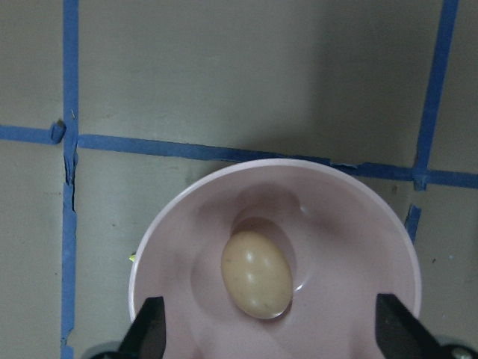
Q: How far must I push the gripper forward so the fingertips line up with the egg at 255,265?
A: ~5.1 cm
